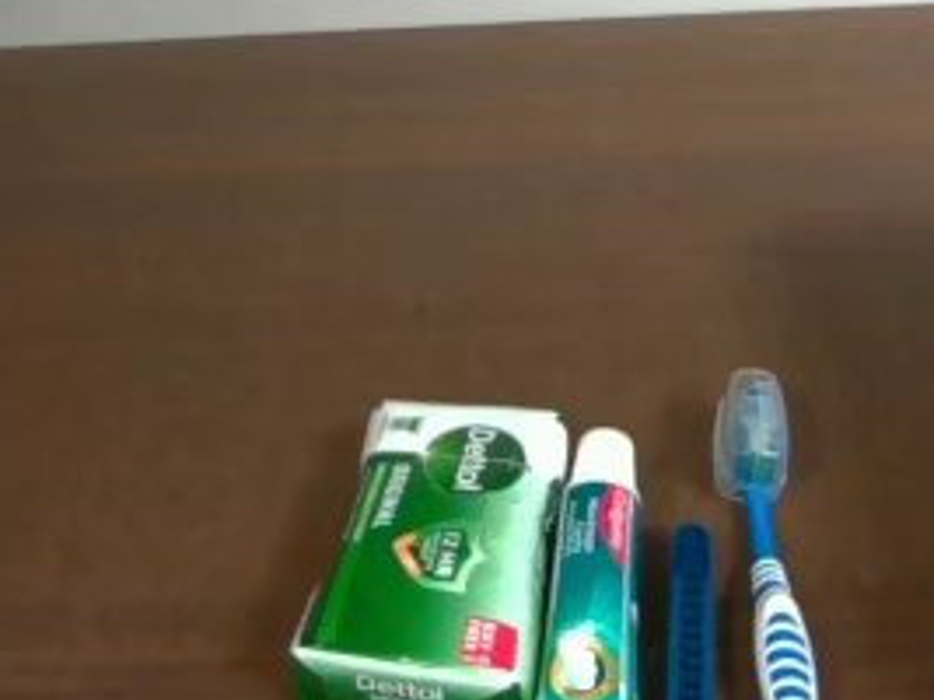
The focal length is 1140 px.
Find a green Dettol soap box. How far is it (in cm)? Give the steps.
Pixel: (425, 610)
Opposite edges: (344, 549), (542, 577)
Span in the image = sqrt((542 - 344)^2 + (577 - 549)^2) = 200 px
Actual span: about 4.9 cm
Distance = focal length * actual span / span in the image = 1140 * 4.9 / 200 = 27.9 cm
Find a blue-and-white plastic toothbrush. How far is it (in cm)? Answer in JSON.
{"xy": [753, 414], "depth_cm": 32.5}
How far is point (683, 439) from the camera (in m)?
0.352
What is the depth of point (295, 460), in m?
0.354
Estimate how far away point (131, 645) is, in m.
0.298
